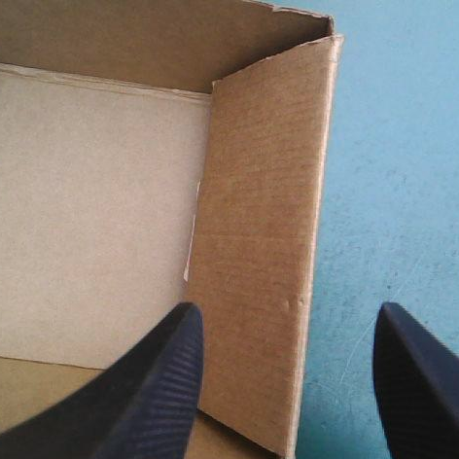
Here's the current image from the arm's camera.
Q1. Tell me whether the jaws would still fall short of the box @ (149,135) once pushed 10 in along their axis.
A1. No.

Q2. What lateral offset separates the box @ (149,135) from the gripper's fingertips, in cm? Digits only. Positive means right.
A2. -8.5

